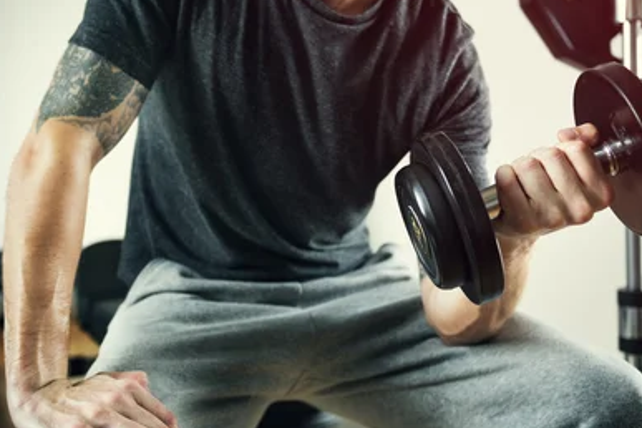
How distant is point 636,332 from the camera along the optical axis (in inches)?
48.6

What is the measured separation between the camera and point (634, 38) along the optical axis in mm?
1107

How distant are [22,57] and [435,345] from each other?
923 mm

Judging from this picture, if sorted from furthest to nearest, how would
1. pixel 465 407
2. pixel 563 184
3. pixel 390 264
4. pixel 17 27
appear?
pixel 17 27
pixel 390 264
pixel 465 407
pixel 563 184

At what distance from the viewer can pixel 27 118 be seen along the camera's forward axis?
1.37m

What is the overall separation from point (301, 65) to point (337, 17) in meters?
0.08

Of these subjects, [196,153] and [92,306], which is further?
[92,306]

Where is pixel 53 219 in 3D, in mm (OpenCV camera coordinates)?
(-278, 6, 872)

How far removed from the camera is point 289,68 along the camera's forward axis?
106cm

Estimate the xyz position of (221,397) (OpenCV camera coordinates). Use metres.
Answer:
(-0.12, 0.21, 0.98)

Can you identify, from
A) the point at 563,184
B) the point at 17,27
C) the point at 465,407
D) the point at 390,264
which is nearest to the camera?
the point at 563,184

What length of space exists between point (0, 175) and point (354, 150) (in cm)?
88

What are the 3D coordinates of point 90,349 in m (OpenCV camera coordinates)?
(-0.49, 0.28, 1.77)

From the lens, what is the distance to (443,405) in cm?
103

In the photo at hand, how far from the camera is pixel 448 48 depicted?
113 cm

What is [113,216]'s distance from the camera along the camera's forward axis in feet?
3.77

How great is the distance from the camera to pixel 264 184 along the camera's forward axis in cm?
108

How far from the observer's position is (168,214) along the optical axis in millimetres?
1094

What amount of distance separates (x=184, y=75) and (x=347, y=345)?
0.39 meters

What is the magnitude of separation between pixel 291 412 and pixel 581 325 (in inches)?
25.7

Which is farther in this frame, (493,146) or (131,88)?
(493,146)

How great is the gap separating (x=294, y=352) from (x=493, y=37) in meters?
0.63

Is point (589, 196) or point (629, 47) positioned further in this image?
point (629, 47)
